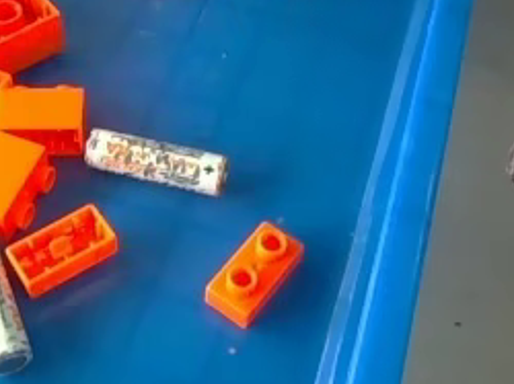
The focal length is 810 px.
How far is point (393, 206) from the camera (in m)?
0.20
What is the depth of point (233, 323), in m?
0.23
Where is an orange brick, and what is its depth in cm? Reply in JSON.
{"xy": [241, 290], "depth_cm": 22.8}
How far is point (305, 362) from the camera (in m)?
0.23
